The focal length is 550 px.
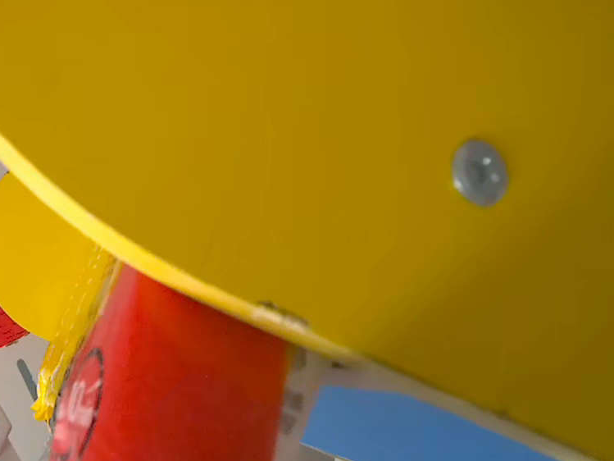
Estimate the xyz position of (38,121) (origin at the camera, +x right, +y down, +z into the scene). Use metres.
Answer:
(-0.035, -0.013, 0.065)

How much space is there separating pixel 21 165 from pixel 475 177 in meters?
0.066

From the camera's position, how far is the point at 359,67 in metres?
0.084

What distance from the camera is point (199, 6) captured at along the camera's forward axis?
0.075 metres

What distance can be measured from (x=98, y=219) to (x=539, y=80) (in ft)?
0.228

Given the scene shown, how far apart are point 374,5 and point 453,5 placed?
1.3 cm

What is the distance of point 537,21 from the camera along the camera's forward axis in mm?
96

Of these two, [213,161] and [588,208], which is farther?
[588,208]

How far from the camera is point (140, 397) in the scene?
0.073 metres

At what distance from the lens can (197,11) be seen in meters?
0.075

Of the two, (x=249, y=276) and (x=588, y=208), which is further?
(x=588, y=208)

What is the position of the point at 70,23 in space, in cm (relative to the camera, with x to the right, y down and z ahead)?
(-3.1, -2.6, 6.8)

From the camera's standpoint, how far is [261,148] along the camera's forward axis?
7.8 centimetres

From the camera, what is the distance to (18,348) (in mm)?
676

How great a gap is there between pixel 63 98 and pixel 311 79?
1.38 inches

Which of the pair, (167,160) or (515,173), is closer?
(167,160)

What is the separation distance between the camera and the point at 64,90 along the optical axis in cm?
6.7

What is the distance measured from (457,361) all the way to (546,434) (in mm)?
20

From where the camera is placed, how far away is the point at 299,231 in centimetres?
8.0

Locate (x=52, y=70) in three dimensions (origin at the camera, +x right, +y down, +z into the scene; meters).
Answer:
(-0.033, -0.020, 0.066)
